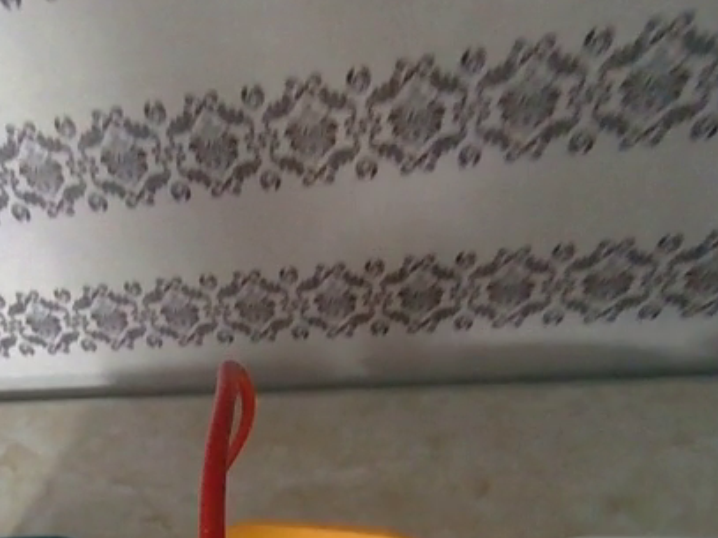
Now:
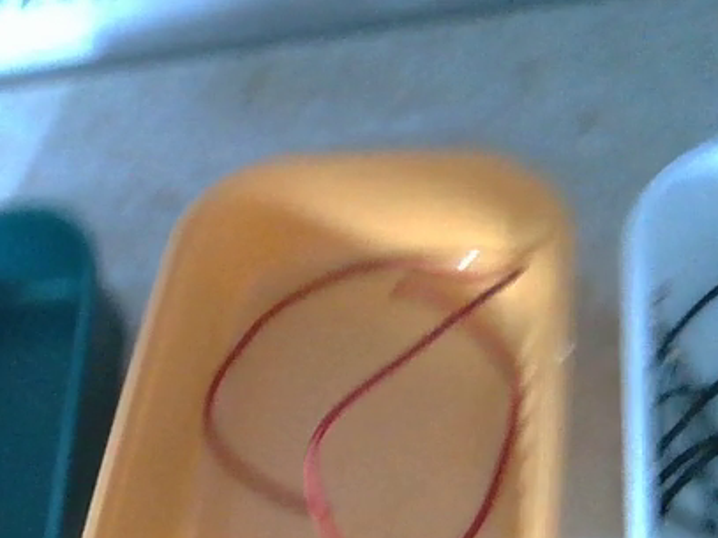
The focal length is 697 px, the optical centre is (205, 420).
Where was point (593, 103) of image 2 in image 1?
[485, 473]
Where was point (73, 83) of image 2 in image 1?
[85, 407]
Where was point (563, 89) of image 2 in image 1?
[463, 459]
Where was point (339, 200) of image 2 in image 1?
out of view
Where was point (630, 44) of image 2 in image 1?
[509, 429]
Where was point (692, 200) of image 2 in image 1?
out of view
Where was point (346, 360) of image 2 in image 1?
out of view
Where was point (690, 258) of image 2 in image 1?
out of view
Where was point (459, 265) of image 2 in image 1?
out of view
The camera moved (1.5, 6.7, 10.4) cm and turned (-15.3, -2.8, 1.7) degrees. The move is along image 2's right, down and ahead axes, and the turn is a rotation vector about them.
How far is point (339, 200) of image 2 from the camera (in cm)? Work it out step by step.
Match in image 1: out of view, so can't triangulate
Estimated depth ≈ 31.8 cm
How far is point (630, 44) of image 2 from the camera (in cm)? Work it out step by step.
Match in image 1: (509, 429)
Lens distortion: too large to triangulate
Estimated depth ≈ 35.2 cm
